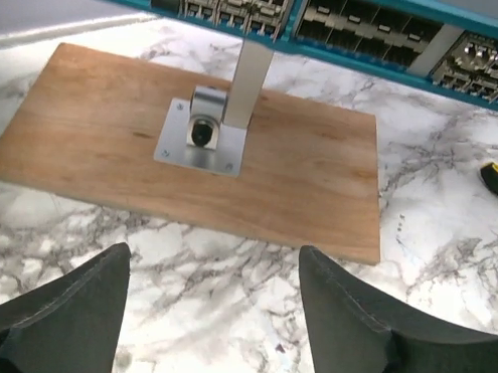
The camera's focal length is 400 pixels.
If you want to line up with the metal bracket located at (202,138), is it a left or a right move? left
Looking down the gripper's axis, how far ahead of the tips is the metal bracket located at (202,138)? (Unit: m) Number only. 0.249
